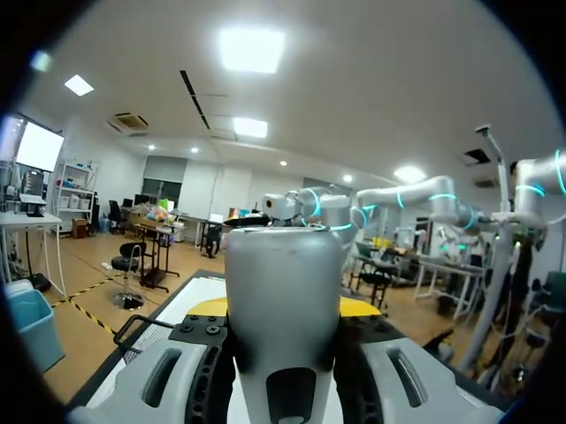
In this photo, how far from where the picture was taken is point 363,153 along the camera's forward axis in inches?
132.32

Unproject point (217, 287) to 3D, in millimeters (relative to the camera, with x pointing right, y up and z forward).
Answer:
(-244, -244, 597)

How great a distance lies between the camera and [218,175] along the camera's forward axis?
186.20 inches

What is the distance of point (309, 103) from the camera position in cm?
216.3

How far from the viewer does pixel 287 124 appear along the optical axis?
284.5 cm

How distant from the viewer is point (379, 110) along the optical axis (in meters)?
1.941

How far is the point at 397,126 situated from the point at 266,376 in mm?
2987

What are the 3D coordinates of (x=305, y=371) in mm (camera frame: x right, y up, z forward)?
(9, -72, 66)

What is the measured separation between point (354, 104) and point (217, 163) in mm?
3888

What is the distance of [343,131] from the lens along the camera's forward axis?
8.969 feet

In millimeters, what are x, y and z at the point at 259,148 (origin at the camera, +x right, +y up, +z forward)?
(-601, 1505, 3828)

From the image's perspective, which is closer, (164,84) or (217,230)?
(164,84)

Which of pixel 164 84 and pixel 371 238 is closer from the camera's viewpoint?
pixel 164 84

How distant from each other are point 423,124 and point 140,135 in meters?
5.574

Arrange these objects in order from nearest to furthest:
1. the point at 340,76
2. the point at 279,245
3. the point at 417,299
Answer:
the point at 279,245
the point at 340,76
the point at 417,299

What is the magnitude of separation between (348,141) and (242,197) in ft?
9.936

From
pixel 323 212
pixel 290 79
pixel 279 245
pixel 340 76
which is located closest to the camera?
pixel 279 245

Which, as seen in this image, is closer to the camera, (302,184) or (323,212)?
(323,212)

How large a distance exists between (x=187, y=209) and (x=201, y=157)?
1.485m

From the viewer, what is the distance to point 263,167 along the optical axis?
16.205 feet

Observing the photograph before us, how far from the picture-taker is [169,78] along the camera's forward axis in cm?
153.4

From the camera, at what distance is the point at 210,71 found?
156.4 centimetres

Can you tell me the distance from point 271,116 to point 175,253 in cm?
335.0
